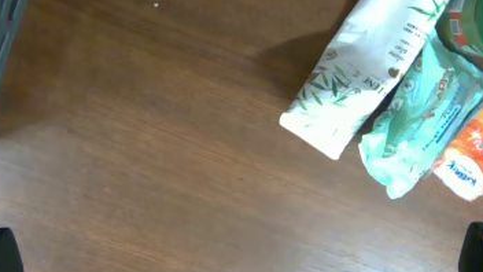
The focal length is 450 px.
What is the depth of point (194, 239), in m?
0.385
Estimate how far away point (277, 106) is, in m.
0.370
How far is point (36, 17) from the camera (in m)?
0.352
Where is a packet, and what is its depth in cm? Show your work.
Location: (445, 85)
Endpoints: (372, 176), (464, 58)
Size in pixels = sqrt((464 - 372)**2 + (176 - 58)**2) = 150 px
True size ~ 11.9 cm
Depth = focal length * true size / size in pixels = 450 * 11.9 / 150 = 35.7 cm
